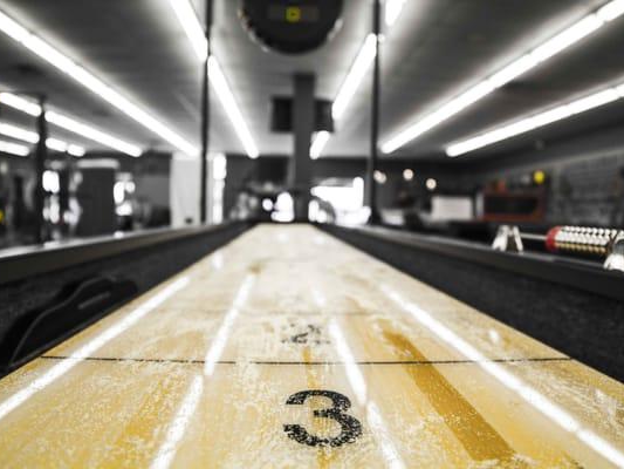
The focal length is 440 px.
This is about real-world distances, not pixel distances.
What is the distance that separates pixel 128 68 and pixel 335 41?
3827mm

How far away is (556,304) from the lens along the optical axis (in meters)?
1.16

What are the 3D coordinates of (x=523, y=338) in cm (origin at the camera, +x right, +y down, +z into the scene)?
(57, 28, 121)

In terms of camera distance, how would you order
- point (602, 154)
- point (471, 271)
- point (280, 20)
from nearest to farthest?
1. point (471, 271)
2. point (280, 20)
3. point (602, 154)

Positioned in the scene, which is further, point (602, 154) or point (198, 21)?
point (602, 154)

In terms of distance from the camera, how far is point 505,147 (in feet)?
49.4

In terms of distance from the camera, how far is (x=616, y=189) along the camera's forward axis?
1115 cm

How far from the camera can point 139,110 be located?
36.1ft

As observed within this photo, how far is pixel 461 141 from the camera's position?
1435cm

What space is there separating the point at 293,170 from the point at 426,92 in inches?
128

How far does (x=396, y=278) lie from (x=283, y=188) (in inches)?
243

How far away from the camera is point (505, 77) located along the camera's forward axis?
809 cm

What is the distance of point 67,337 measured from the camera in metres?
1.11

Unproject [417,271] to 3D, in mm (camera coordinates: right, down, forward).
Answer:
(521, 183, 2214)

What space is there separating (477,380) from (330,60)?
7.47 m

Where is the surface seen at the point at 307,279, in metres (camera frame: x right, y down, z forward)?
(-0.02, 0.21, 2.12)

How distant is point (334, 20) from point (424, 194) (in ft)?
49.8

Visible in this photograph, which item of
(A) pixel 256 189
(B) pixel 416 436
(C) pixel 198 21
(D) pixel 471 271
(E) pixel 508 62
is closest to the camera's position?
(B) pixel 416 436

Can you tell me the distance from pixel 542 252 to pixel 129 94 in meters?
9.86

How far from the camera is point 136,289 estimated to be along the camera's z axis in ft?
5.51

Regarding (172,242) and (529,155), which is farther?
(529,155)

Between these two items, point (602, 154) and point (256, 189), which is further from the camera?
point (602, 154)

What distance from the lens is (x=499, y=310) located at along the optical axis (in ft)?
4.66
